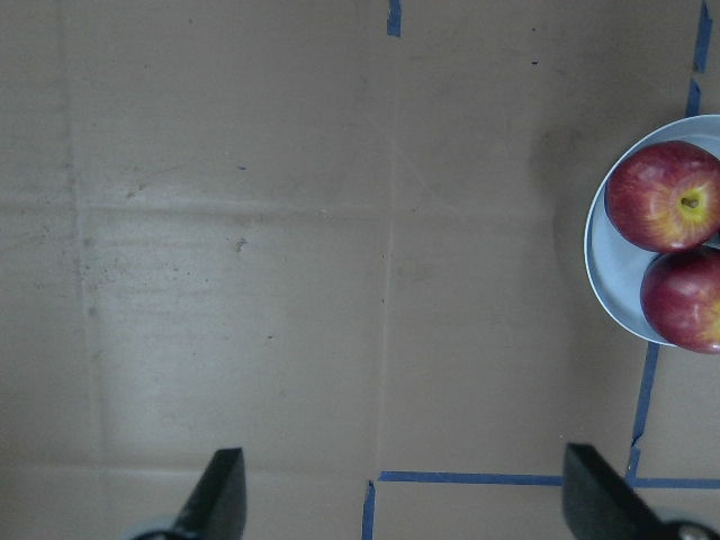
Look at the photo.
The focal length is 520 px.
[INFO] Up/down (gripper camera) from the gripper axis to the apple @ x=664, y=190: up
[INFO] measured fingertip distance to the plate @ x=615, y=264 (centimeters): 33.6
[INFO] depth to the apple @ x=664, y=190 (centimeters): 35.1
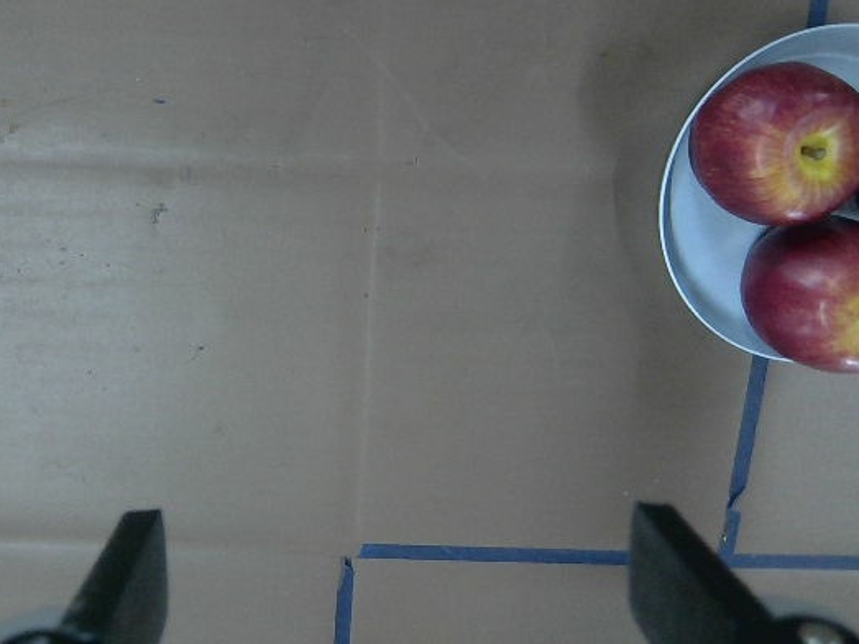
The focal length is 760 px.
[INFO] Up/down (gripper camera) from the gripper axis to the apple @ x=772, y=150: up
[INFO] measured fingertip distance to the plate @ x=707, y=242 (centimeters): 33.7
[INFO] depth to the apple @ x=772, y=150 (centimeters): 35.2
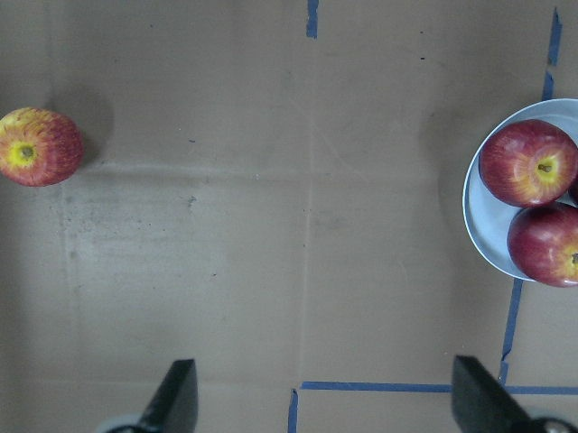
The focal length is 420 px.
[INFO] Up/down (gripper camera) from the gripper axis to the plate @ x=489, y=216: up
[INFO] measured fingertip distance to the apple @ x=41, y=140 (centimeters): 32.1
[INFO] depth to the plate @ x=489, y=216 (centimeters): 43.3
